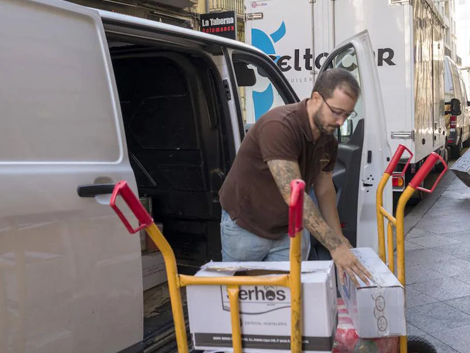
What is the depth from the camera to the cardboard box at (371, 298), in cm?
235.7
